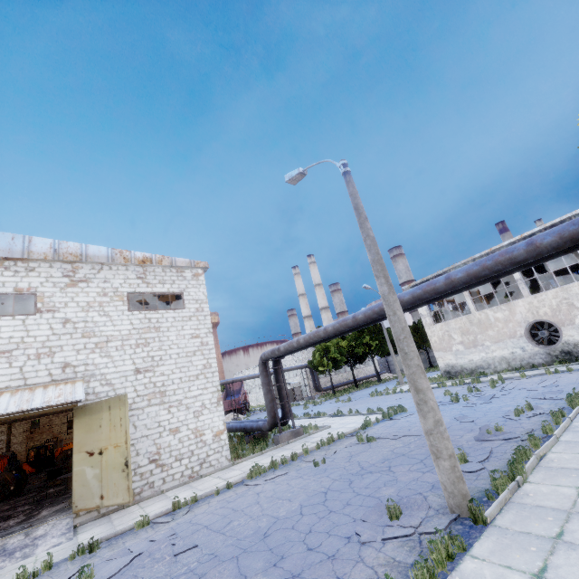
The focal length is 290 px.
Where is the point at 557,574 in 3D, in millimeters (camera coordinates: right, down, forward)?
(3674, 3897, 3965)

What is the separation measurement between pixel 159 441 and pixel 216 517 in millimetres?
6233

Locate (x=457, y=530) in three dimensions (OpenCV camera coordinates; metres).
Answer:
(3.12, 4.48, 5.38)

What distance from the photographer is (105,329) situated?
1394 centimetres

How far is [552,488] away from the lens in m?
6.03

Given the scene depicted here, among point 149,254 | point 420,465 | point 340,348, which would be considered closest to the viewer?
point 420,465

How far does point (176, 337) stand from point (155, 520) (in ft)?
27.0

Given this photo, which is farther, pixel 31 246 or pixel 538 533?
pixel 31 246

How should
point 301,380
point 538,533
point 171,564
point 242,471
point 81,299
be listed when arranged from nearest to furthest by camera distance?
point 538,533
point 171,564
point 242,471
point 81,299
point 301,380

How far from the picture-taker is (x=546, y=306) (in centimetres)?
2202

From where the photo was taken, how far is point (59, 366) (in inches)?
491

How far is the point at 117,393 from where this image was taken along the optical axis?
522 inches

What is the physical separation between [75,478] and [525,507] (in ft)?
47.7

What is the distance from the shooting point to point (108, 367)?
13.4m

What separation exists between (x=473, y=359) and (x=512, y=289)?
16522 mm

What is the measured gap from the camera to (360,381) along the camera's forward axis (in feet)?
164

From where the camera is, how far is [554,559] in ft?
13.8

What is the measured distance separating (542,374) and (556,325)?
4.34m

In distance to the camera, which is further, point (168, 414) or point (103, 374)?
point (168, 414)

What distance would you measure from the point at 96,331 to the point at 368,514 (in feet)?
44.0

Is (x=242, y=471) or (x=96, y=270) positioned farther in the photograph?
(x=96, y=270)

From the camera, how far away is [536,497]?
5844 mm

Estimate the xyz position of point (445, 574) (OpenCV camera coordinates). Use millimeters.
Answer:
(2375, 4344, 4406)
